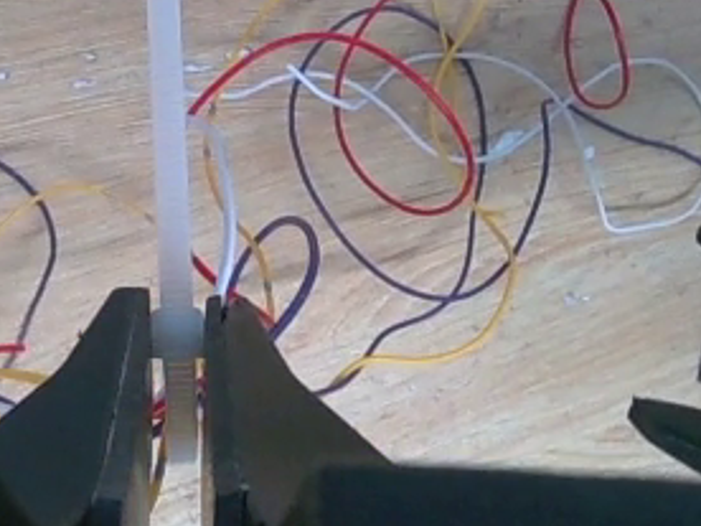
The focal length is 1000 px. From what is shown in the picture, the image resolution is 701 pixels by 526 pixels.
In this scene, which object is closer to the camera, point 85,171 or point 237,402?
point 237,402

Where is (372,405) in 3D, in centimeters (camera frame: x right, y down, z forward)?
(0.6, 4.9, 35.5)

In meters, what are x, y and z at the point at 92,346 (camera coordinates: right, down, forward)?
(-0.030, 0.010, 0.113)

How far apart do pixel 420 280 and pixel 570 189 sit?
0.228 feet

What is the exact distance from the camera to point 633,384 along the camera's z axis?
1.318 ft

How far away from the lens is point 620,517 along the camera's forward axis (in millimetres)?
36

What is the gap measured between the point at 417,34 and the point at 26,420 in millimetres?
285

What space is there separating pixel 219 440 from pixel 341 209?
0.852 feet

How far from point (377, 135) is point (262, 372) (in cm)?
24.9

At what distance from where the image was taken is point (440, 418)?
1.205 feet

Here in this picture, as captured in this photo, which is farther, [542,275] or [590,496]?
[542,275]

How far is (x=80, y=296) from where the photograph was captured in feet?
1.015

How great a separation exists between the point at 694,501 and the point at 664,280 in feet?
1.256

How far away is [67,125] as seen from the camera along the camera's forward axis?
30.4 cm

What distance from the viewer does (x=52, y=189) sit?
303 millimetres

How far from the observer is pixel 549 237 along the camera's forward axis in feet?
1.253

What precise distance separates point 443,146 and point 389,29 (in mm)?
45

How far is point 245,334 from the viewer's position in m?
0.121

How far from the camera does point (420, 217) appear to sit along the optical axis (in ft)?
1.179

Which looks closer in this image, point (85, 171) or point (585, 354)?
point (85, 171)

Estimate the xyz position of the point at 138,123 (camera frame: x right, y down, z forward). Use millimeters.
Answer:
(-68, -45, 314)

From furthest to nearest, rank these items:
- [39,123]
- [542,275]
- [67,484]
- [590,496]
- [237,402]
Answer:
[542,275] → [39,123] → [237,402] → [67,484] → [590,496]

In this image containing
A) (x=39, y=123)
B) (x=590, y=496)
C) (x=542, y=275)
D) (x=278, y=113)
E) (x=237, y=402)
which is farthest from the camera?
(x=542, y=275)
